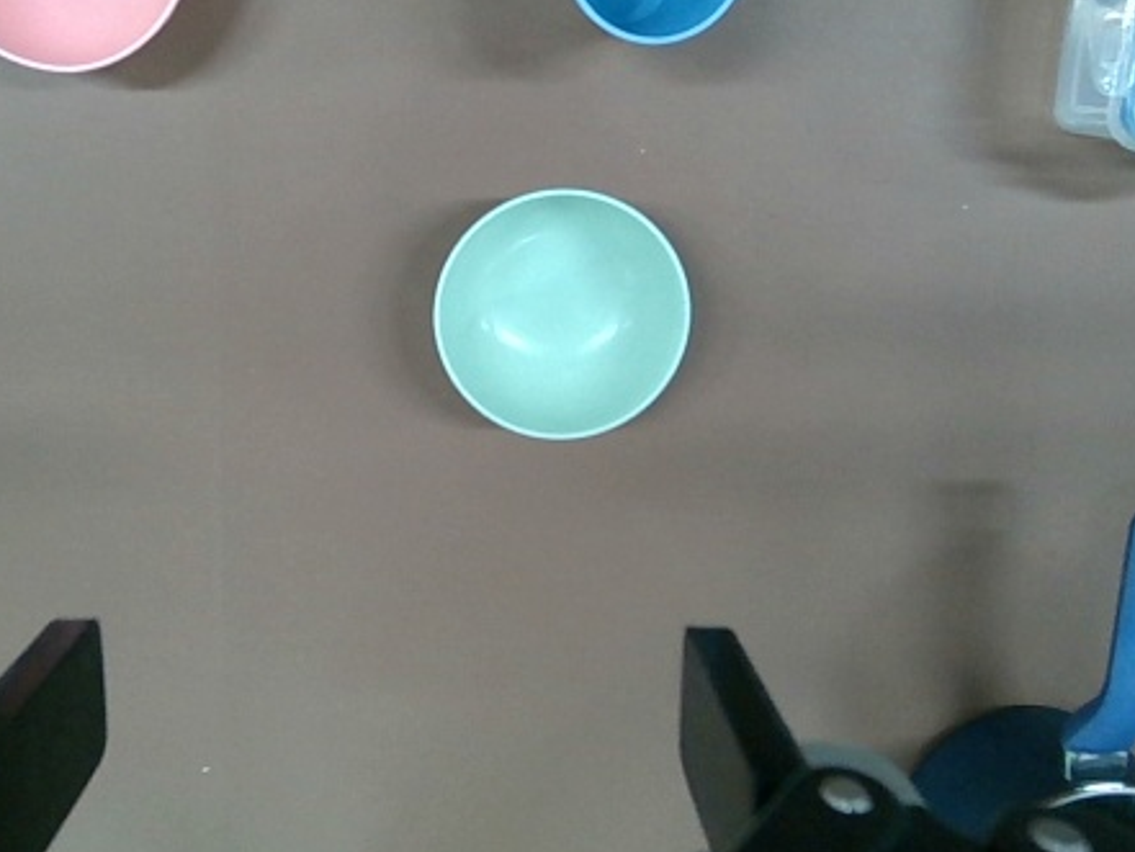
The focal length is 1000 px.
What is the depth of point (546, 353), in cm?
57.4
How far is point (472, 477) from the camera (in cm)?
60.0
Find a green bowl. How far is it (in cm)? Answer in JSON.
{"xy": [564, 310], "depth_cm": 57.4}
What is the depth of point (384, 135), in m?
0.560
